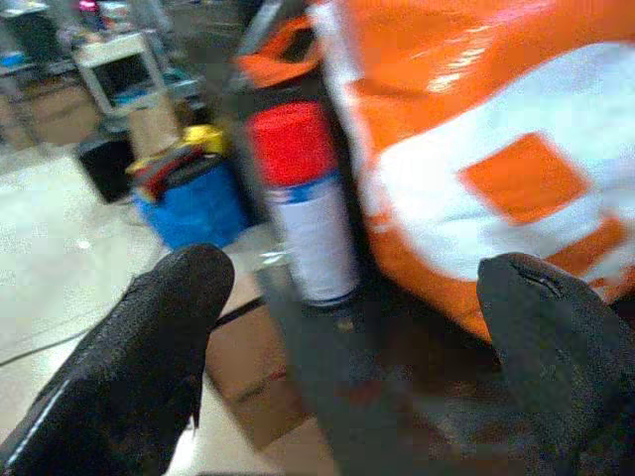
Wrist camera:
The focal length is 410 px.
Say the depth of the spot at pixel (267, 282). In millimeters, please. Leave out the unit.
469

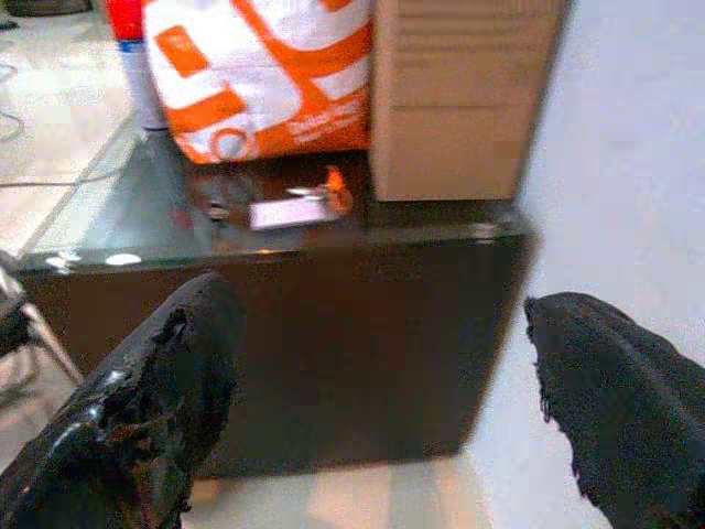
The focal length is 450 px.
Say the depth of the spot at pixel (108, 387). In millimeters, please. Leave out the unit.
64

